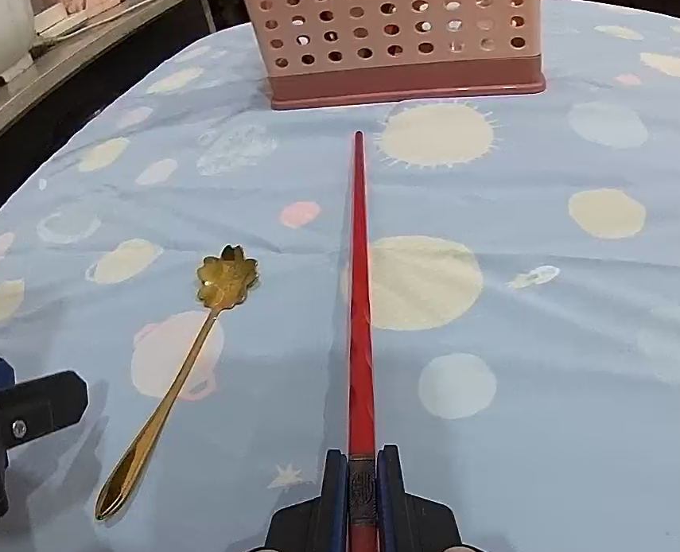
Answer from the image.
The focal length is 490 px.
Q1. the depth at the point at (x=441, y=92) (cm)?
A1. 29.2 cm

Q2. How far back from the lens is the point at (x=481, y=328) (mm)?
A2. 163 mm

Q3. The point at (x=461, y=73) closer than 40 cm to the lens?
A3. yes

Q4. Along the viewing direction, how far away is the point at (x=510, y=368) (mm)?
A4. 149 mm

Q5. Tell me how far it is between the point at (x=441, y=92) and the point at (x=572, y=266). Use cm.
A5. 16.4 cm

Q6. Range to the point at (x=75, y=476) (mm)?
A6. 152 mm

